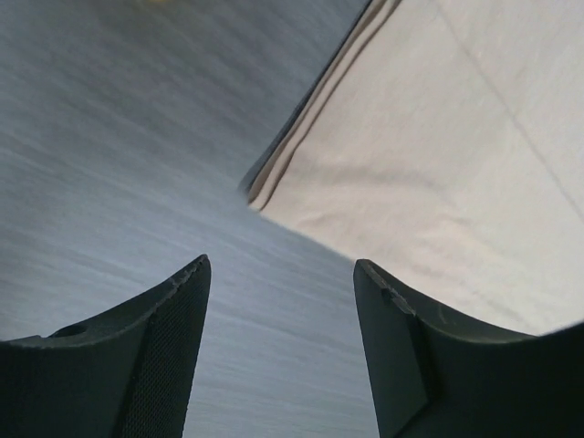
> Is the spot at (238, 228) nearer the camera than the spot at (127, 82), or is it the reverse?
spot at (127, 82)
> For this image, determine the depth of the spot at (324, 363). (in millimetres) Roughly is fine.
295
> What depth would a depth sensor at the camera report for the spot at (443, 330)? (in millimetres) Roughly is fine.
74
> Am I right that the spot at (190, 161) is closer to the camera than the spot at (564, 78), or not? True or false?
true
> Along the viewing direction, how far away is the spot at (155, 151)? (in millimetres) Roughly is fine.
182
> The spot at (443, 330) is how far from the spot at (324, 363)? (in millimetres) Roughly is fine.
241
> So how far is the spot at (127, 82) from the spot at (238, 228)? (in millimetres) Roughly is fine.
97
